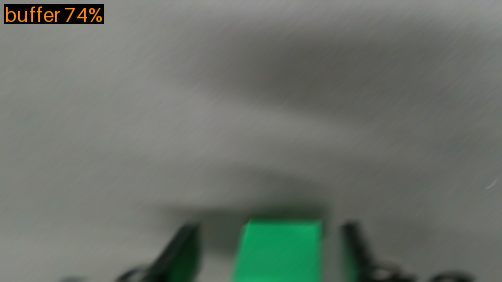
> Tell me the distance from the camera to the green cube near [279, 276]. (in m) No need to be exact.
0.13
